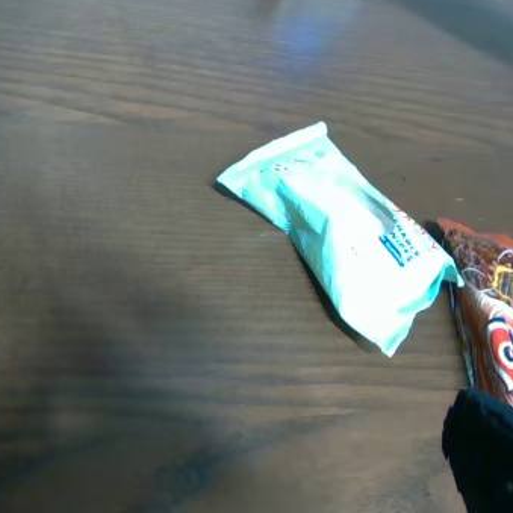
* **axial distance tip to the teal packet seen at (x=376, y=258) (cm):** 13.2
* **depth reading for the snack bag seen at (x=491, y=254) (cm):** 25.4
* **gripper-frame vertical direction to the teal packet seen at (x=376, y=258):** down
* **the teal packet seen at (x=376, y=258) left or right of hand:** right
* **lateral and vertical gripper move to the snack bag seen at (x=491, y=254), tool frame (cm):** 15.0 right, then 4.6 down
